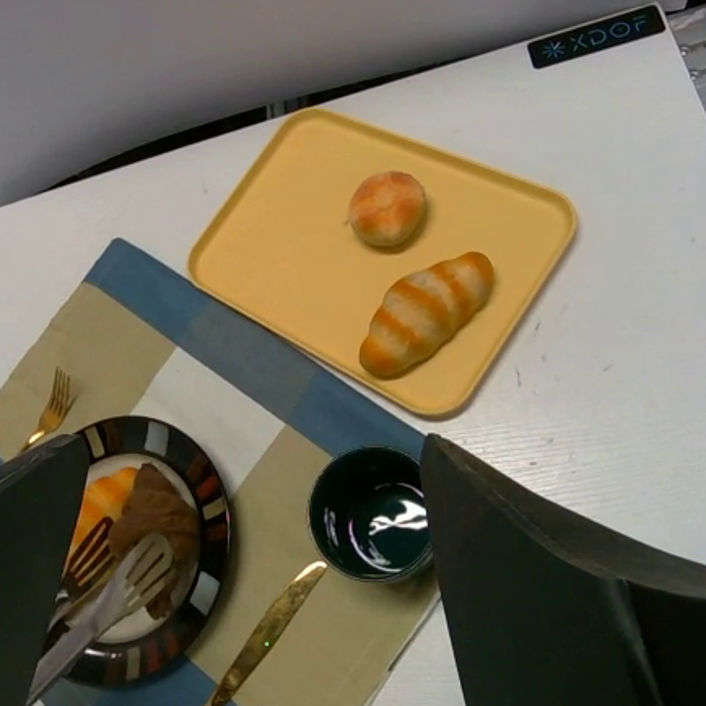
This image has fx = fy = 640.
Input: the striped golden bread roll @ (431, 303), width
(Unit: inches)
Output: 2.4
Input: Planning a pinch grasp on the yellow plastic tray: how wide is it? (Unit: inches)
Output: 8.6
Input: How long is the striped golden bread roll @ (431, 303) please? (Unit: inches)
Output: 5.1
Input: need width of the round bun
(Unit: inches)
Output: 2.7
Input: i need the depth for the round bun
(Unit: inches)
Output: 21.3
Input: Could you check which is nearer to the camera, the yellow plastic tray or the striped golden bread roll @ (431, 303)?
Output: striped golden bread roll
